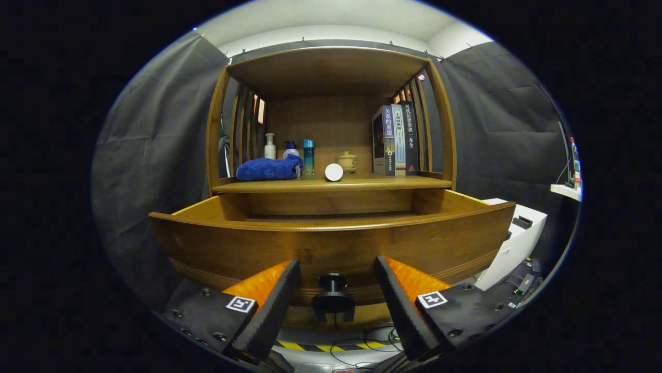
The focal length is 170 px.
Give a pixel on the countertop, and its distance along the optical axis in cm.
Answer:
(331, 184), 32.8 cm

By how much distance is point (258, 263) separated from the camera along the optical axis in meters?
0.143

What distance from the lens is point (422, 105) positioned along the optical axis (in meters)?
0.411

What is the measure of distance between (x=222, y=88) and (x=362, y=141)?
21.96 inches

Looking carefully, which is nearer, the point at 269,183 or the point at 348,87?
the point at 269,183

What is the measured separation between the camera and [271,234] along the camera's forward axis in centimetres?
13.8

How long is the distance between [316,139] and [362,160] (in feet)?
0.693

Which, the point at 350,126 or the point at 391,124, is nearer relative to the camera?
the point at 391,124

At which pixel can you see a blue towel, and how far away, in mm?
[268,169], 425 mm

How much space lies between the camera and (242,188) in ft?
1.054

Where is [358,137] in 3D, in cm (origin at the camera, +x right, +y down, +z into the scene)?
(9.4, -26.2, 65.0)

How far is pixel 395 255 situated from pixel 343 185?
0.656 feet

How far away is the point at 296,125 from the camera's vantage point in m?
0.644

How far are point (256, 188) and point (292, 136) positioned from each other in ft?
1.386

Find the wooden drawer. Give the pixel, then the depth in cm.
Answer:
(331, 243), 14.0 cm

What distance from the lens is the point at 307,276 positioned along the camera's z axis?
0.478 feet

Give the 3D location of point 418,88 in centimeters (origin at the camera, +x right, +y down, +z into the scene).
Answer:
(27.4, -39.7, 40.8)

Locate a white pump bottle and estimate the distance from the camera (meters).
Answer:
(269, 146), 0.619 meters

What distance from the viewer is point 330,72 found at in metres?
0.424

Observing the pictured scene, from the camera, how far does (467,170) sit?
1.126 metres

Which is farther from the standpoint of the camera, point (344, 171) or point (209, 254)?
point (344, 171)

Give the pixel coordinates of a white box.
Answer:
(517, 238)

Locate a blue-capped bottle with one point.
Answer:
[291,151]
